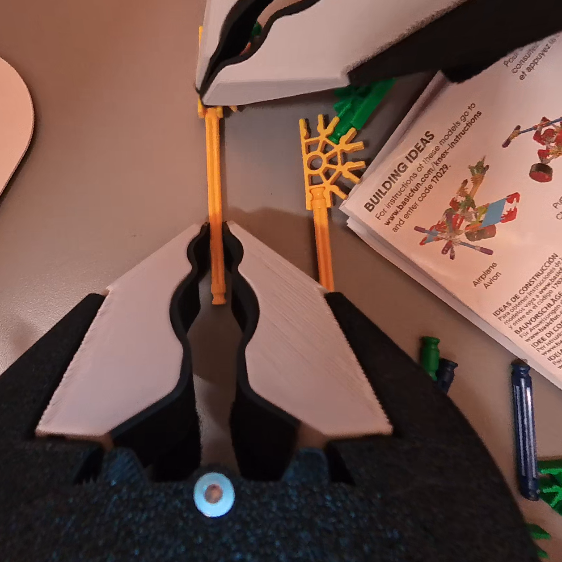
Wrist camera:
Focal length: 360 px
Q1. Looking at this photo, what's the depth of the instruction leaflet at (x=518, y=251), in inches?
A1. 6.2

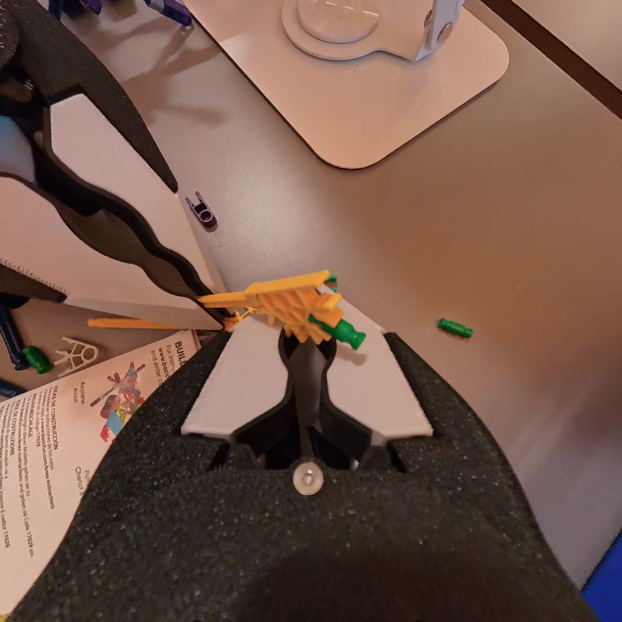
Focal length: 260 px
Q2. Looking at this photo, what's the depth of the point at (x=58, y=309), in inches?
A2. 6.2

